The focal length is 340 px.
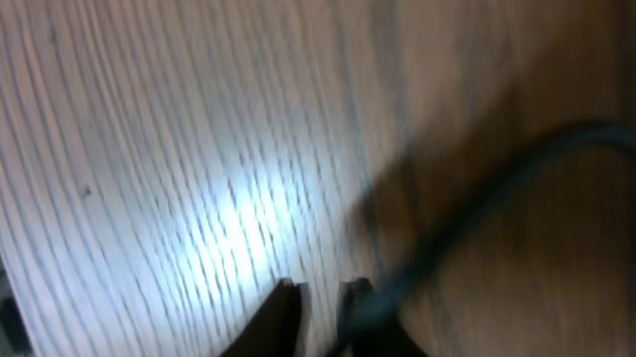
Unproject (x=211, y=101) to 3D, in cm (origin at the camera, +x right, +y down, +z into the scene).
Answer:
(-4.0, -2.9, 12.8)

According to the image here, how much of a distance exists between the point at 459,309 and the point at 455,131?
0.07m

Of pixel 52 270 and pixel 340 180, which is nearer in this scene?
pixel 340 180

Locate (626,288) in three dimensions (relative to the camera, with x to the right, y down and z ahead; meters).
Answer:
(0.104, 0.037, 0.110)

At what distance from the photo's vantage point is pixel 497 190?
11.3 cm

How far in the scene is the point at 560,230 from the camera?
11.1 cm

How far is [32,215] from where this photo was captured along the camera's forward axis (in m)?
0.15

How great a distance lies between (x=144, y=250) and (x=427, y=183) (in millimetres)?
120

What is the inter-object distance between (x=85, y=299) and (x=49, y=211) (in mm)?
43

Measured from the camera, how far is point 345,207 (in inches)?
4.91

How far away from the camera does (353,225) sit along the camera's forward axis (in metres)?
0.12

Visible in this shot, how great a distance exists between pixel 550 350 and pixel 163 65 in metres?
0.18

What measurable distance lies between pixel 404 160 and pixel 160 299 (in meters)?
0.12

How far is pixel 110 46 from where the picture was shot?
13.3 cm

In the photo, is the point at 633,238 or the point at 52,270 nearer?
the point at 633,238

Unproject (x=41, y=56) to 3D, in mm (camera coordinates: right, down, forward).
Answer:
(-114, -51, 140)

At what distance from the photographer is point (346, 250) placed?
0.13 metres

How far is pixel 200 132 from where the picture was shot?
5.17 inches

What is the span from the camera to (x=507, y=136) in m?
0.11

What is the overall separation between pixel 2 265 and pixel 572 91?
0.25 meters

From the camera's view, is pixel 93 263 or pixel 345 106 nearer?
pixel 345 106
